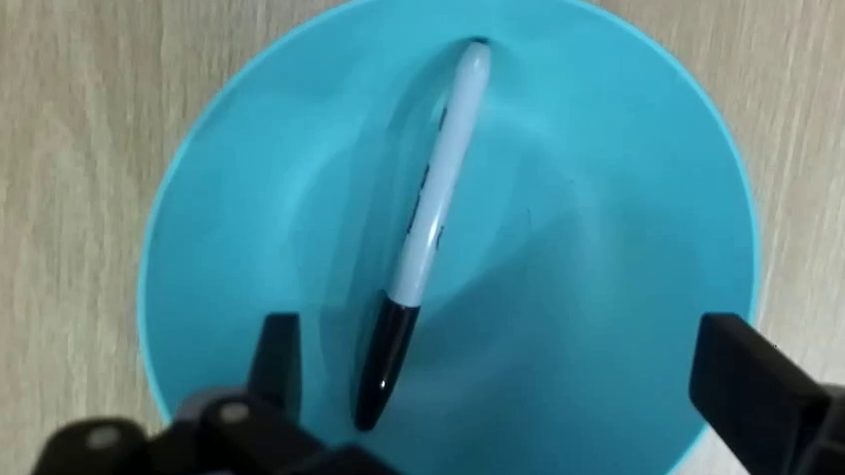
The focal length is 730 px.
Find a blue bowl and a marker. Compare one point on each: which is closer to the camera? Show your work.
Blue bowl: at (602, 238), depth ≈ 25.4 cm
Marker: at (403, 301), depth ≈ 21.9 cm
Comparison: 21.9 < 25.4
Answer: marker
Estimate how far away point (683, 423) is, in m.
0.220
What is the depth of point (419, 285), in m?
0.218
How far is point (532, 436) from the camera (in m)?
0.243
